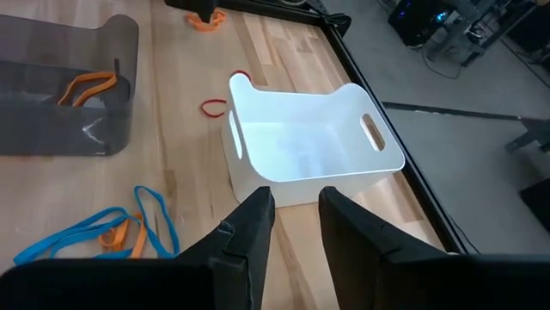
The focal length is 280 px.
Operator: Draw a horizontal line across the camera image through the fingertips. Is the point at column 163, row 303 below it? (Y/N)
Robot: Y.
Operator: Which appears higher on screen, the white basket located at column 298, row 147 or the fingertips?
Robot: In the picture, the white basket located at column 298, row 147 appears higher than the fingertips.
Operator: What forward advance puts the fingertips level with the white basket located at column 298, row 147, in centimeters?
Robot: 27 cm ahead.
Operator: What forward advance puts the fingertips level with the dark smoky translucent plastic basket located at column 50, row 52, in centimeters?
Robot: 24 cm ahead.
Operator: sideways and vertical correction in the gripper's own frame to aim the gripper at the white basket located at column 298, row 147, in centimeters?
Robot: Shift 2 cm right and 7 cm down.
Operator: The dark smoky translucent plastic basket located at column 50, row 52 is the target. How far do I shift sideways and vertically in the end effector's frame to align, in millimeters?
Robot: It's 267 mm left and 53 mm up.
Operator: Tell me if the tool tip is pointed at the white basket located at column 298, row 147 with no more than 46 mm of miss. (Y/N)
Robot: N
